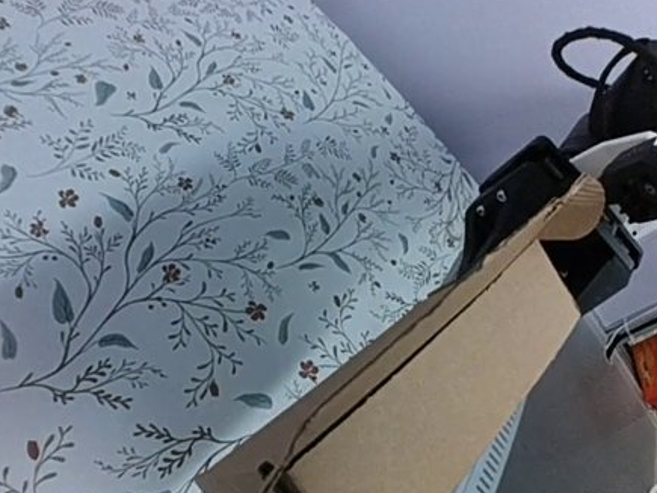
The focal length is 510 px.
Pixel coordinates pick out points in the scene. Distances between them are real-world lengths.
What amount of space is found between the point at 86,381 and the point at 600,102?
0.385m

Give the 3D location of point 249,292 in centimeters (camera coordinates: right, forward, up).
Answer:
(-6.3, 40.6, -3.6)

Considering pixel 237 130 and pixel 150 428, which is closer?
pixel 150 428

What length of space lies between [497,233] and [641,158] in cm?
10.1

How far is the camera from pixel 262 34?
2.009ft

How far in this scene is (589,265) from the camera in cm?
26.7

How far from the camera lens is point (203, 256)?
15.57 inches

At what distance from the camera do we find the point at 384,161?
0.631 m

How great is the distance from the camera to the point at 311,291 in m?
0.446

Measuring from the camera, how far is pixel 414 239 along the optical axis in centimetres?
58.1

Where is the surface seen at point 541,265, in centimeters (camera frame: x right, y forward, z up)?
(10.4, 23.7, -0.9)

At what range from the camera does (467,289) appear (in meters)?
0.201

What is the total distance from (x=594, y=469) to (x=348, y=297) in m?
0.436

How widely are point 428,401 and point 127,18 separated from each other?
490mm

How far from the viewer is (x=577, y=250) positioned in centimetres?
27.6

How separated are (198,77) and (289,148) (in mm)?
120

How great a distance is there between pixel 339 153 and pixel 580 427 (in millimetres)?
483

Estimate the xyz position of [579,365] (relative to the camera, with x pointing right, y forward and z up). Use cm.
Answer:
(37.3, 68.9, -17.4)

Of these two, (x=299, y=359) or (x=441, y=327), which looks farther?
(x=299, y=359)

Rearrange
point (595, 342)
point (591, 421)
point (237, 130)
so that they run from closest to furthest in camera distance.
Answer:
point (237, 130), point (591, 421), point (595, 342)

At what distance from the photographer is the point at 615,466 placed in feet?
2.053

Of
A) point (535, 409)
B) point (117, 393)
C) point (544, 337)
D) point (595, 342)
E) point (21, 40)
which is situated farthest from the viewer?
point (595, 342)
